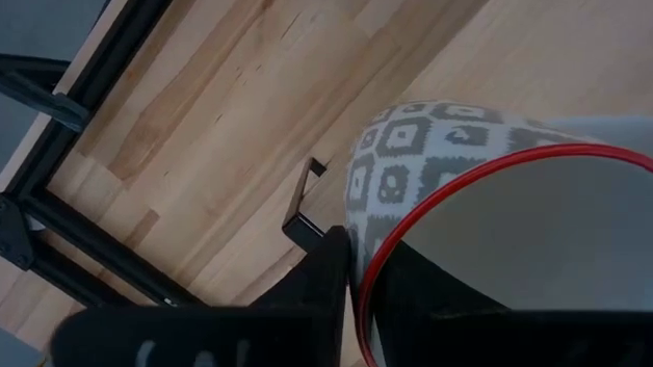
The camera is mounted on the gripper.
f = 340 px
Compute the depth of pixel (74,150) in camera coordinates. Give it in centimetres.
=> 34.0 cm.
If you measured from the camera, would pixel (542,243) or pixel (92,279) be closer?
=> Pixel (542,243).
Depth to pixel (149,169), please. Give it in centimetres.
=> 34.3 cm.
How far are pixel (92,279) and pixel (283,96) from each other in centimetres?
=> 28.9 cm.
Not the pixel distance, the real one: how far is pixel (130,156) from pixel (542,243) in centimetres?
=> 35.7 cm.
